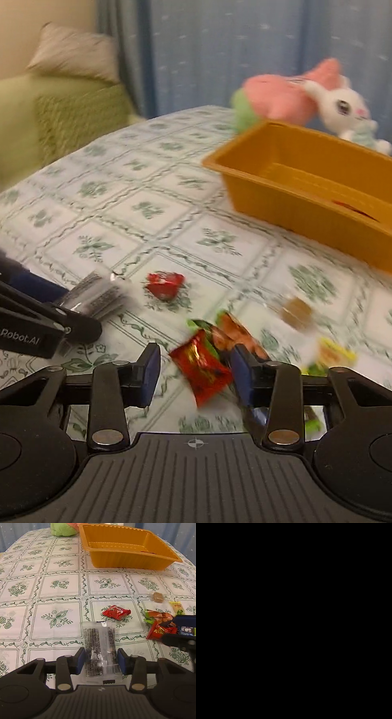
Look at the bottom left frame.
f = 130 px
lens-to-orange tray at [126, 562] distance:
27.7 centimetres.
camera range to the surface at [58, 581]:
25.3 centimetres.
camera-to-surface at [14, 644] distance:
16.5 centimetres.
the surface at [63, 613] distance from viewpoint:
20.7 centimetres.
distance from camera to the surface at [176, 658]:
17.4 centimetres.
